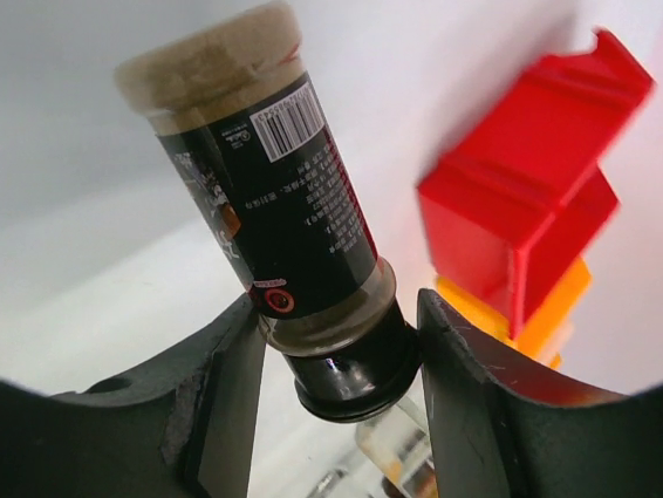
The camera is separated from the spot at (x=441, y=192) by 27.5 centimeters.
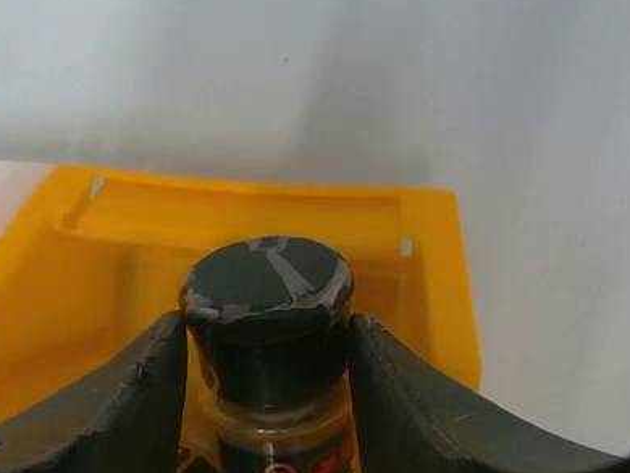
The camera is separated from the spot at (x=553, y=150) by 21.0 centimeters.
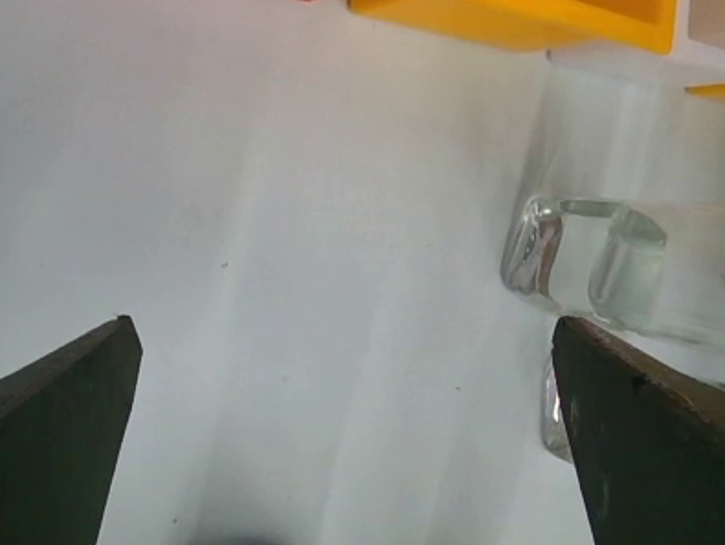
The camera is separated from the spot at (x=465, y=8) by 27.5 centimeters.
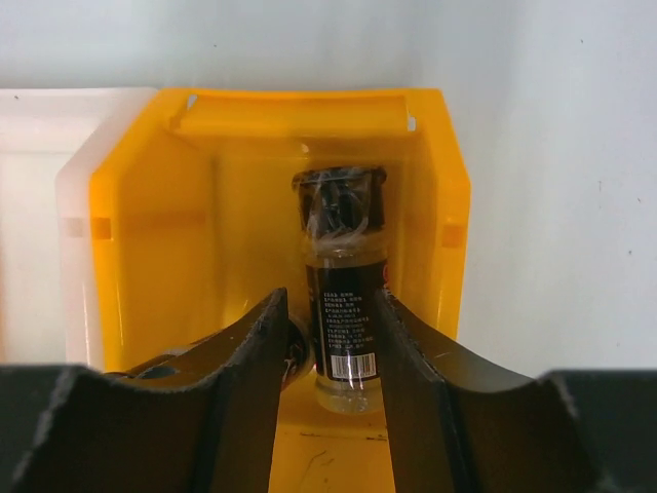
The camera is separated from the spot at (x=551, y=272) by 19.8 centimeters.
